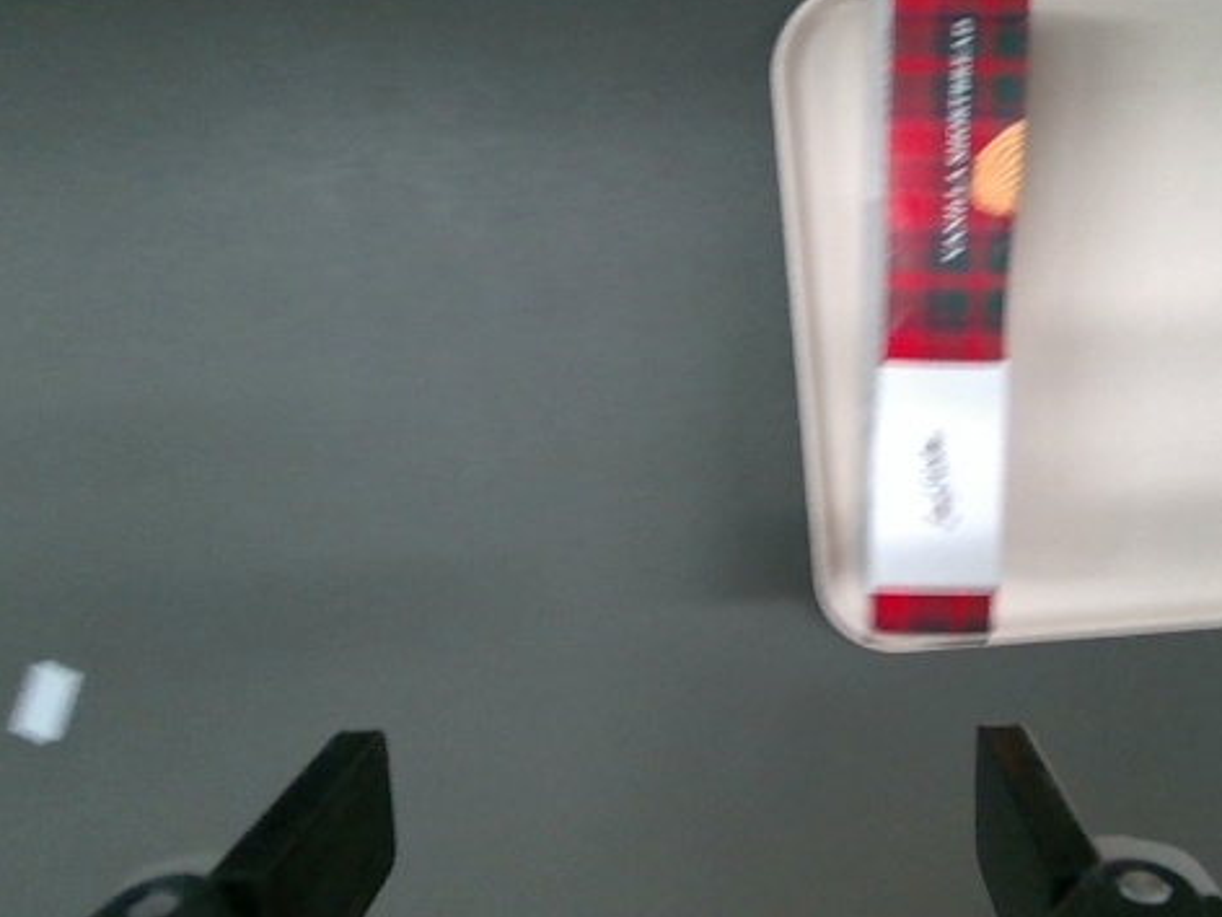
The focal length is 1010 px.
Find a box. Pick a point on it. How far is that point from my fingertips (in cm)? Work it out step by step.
Where the fingertips would meet: at (675, 734), depth ≈ 16.3 cm
Box: at (954, 283), depth ≈ 30.2 cm
Ahead = object depth - fingertip depth = 30.2 - 16.3 = 13.9 cm
Right of the fingertips ≈ 7.3 cm
Down from the fingertips ≈ -9.1 cm
Distance = sqrt(ahead^2 + right^2 + down^2) = sqrt(13.9^2 + 7.3^2 + (-9.1)^2) = 18.1 cm
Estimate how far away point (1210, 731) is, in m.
0.437
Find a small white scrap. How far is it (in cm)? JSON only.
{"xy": [47, 700], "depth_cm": 45.5}
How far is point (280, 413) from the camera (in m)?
0.424
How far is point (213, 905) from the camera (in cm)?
10.4
